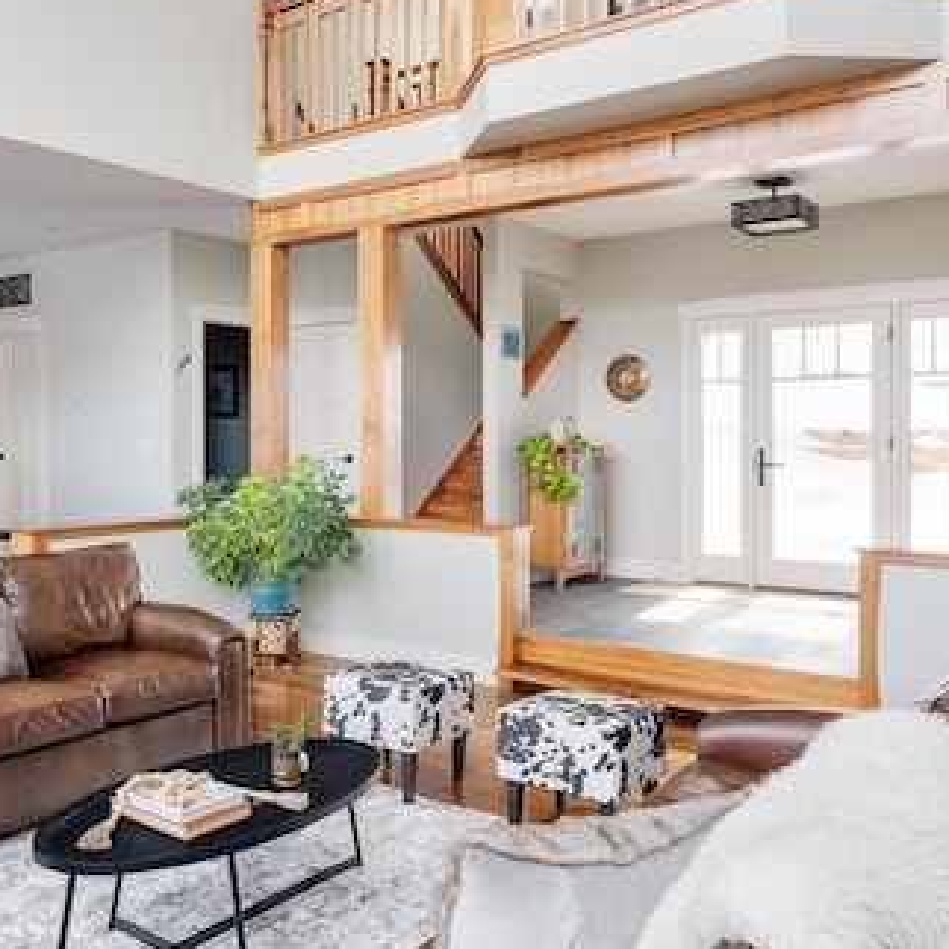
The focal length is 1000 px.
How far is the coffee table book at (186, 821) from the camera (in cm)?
234.6
